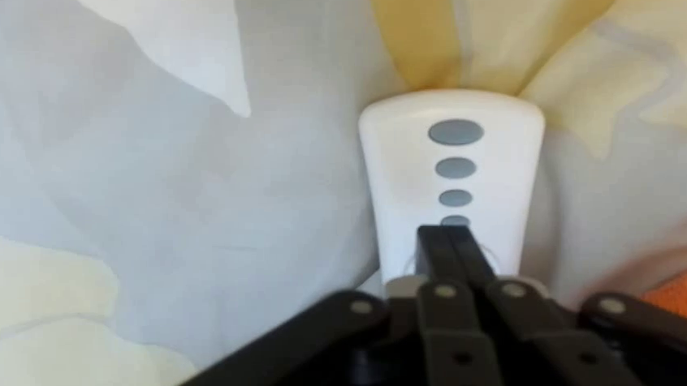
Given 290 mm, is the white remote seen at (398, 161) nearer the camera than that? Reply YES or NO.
YES
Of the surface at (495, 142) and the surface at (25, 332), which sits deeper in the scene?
the surface at (25, 332)
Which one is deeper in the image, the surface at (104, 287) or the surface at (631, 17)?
the surface at (104, 287)
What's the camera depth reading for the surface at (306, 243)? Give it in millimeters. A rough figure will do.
229 mm
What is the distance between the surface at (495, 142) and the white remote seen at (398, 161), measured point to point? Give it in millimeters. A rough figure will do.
31 mm
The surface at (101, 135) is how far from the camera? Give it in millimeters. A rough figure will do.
226 mm
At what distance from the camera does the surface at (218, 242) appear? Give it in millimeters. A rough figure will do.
235 mm
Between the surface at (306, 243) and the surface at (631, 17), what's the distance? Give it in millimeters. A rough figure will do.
134 mm
